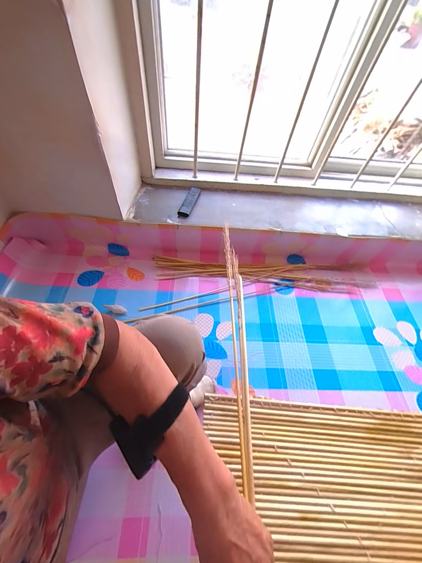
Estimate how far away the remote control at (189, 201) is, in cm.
93.7
